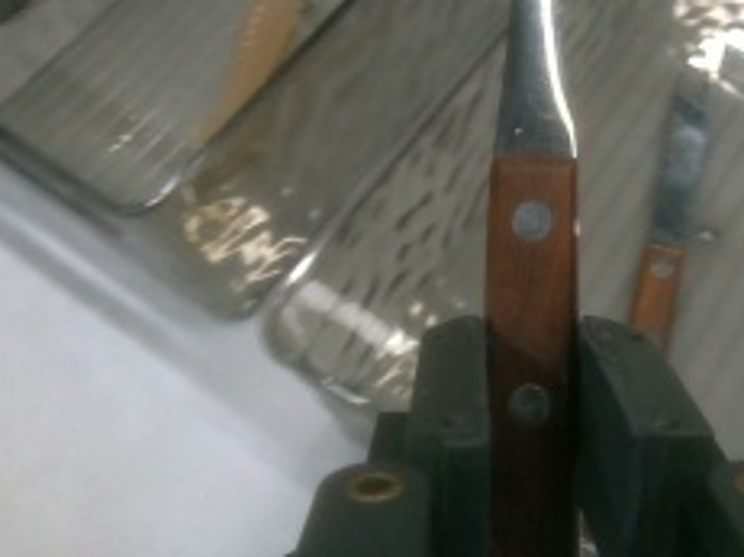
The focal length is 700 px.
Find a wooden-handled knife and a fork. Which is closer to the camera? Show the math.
Wooden-handled knife: pixel (671, 214), depth ≈ 25.7 cm
Fork: pixel (533, 262), depth ≈ 8.5 cm
Depths: 8.5 < 25.7
Answer: fork
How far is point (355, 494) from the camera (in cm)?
6.5
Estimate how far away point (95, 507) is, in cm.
22.4
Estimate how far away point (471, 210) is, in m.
0.26
